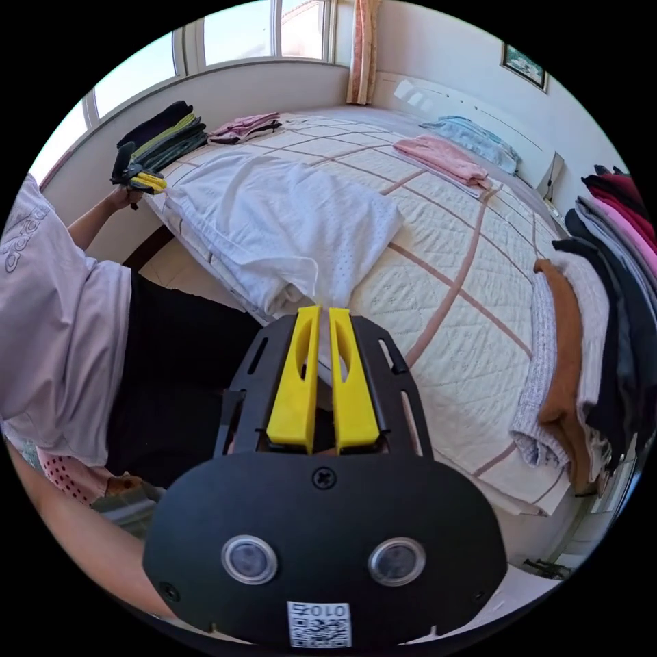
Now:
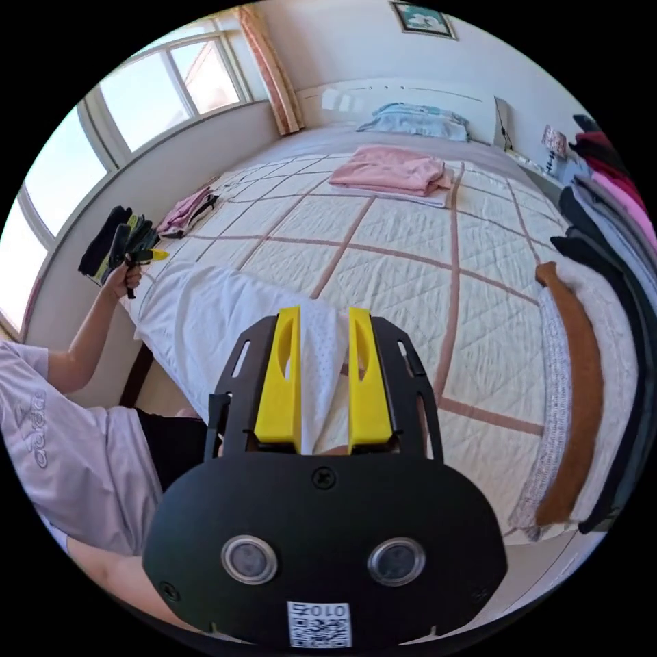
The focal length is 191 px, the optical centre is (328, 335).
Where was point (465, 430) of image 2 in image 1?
[478, 319]
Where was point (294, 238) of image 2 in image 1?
[357, 167]
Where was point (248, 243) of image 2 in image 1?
[312, 157]
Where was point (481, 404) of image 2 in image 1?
[489, 308]
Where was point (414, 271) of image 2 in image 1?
[448, 217]
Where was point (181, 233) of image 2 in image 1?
[236, 140]
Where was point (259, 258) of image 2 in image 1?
[323, 168]
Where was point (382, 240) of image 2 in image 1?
[428, 194]
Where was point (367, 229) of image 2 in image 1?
[417, 184]
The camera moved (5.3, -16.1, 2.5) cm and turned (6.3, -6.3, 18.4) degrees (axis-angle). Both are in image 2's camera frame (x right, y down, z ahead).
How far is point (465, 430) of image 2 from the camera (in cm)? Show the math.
Match in image 1: (478, 319)
Lens distortion: too large to triangulate
Estimated depth ≈ 15.5 cm
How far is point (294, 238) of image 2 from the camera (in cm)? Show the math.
Match in image 1: (357, 167)
Lens distortion: too large to triangulate
Estimated depth ≈ 34.9 cm
